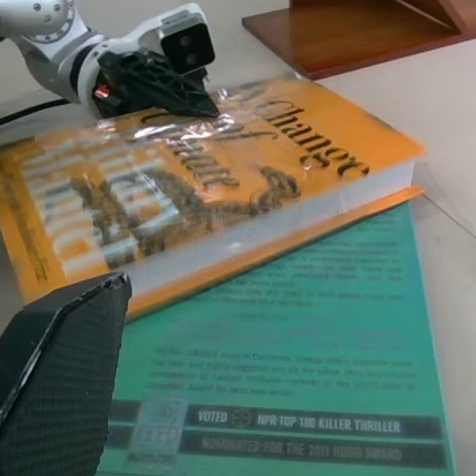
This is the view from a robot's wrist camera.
If I'm looking through this camera, how far away is the cover at (100, 198)?
[A] 0.13 meters
[B] 0.28 meters
Answer: B
Need the cover at (100, 198)'s length.
[A] 0.15 meters
[B] 0.07 meters
[C] 0.22 meters
[D] 0.10 meters
Answer: C
